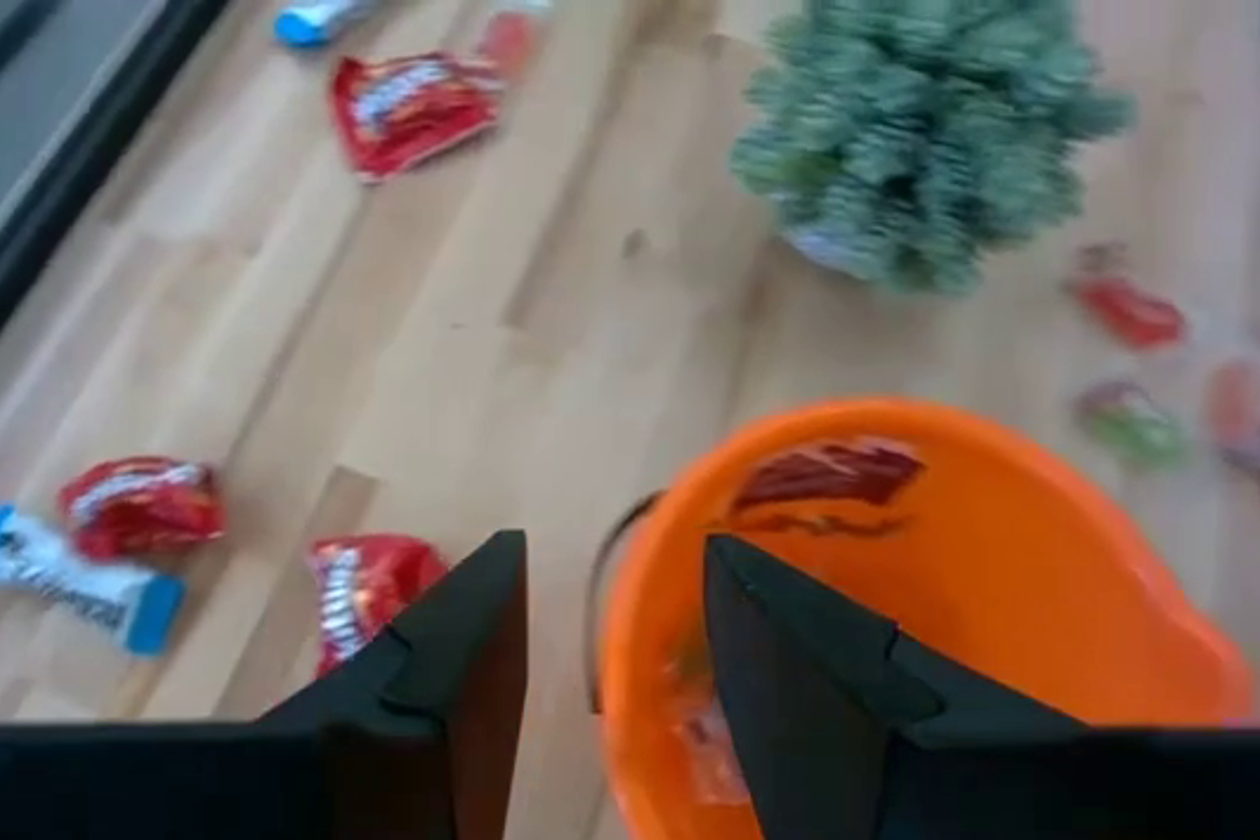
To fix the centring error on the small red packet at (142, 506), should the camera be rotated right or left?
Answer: Left
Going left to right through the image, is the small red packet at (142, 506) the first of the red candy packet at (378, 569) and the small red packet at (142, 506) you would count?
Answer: Yes
